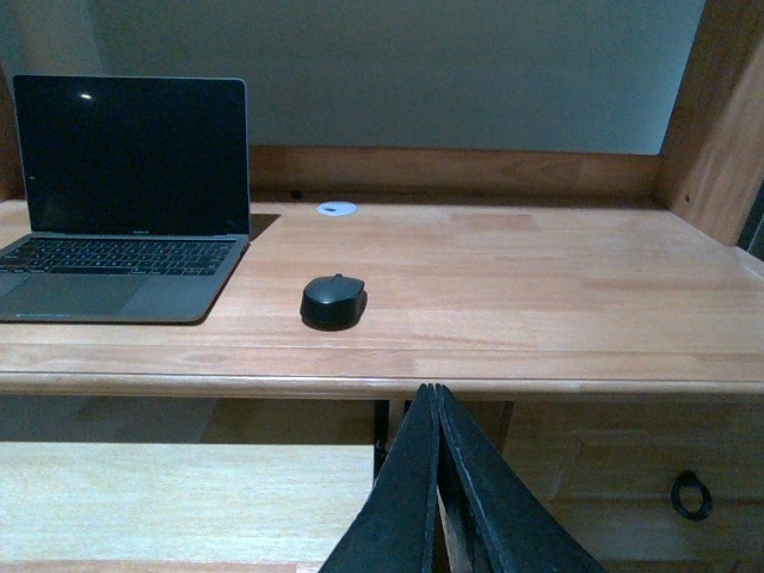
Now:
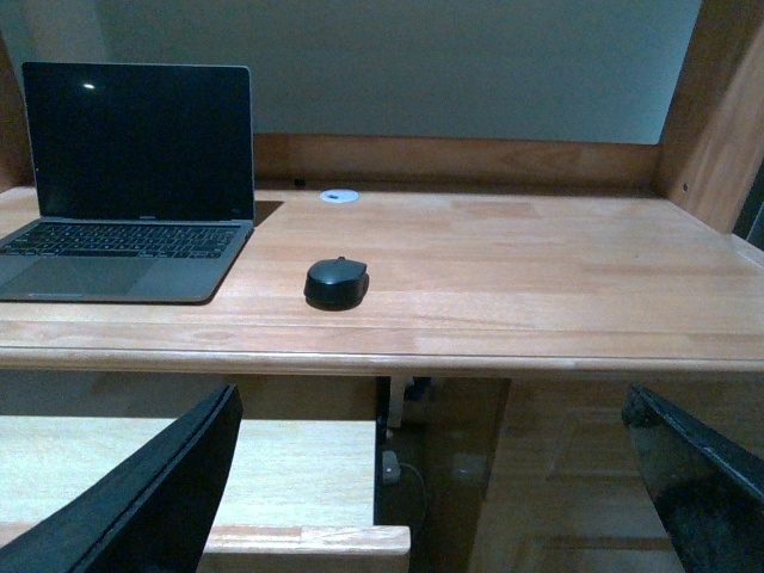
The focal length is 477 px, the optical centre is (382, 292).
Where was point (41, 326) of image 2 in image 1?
[27, 348]
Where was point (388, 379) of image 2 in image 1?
[387, 402]
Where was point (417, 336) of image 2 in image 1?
[416, 357]
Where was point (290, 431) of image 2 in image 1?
[285, 459]
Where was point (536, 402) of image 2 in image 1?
[539, 425]
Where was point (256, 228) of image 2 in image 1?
[251, 243]
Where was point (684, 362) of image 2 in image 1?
[692, 384]
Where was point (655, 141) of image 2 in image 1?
[657, 152]
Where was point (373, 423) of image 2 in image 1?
[371, 447]
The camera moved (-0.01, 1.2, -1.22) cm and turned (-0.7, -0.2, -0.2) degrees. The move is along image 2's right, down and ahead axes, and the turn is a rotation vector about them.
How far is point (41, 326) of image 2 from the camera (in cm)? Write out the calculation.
In image 1: (27, 348)
Lens distortion: small
With the camera's turn undone = (27, 348) rotated by (0.7, 0.2, 0.2) degrees = (30, 341)
Shift in y = 341 - 326 = 15 px
Pixels from centre = 341 - 292 = 49 px
Depth = (focal length * move down - pixels from centre * move ahead) / shift = (477 * 1.2 - 49 * (-1.22)) / 15 = (572.4 - (-59.78)) / 15 = 632.18 / 15 = 42.1 cm
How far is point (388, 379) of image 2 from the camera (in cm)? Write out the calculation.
In image 1: (387, 402)
Lens distortion: small
With the camera's turn undone = (387, 402) rotated by (0.7, 0.2, 0.2) degrees = (388, 396)
Shift in y = 396 - 379 = 17 px
Pixels from centre = 396 - 292 = 104 px
Depth = (focal length * move down - pixels from centre * move ahead) / shift = (477 * 1.2 - 104 * (-1.22)) / 17 = (572.4 - (-126.88)) / 17 = 699.28 / 17 = 41.1 cm
